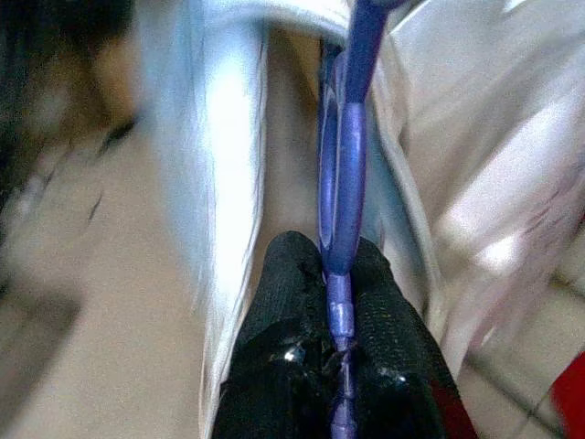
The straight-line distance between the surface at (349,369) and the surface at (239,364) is 19 millimeters.
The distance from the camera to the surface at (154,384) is 824 millimeters.
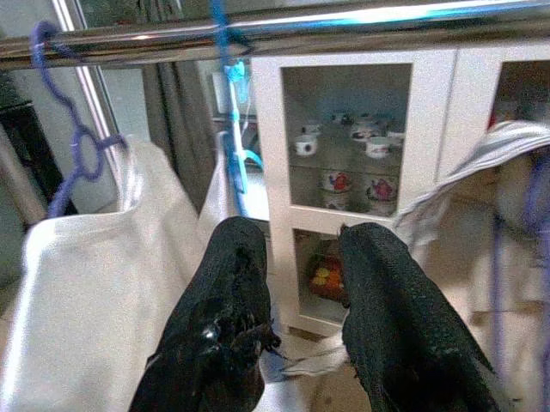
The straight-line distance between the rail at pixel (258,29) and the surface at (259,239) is 122 millimeters.
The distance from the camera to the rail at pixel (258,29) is 168 millimeters.
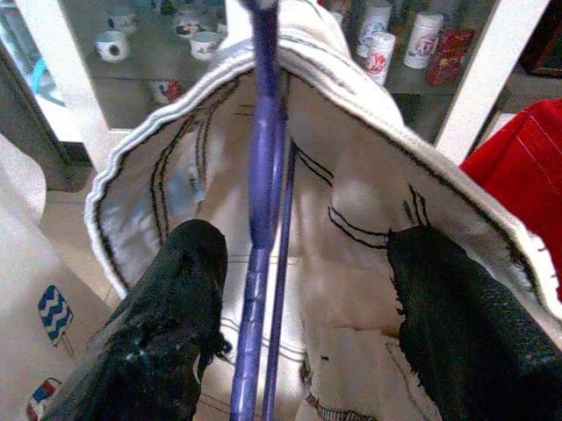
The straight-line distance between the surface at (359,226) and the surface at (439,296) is 56 millimeters.
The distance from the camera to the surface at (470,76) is 574 millimeters.
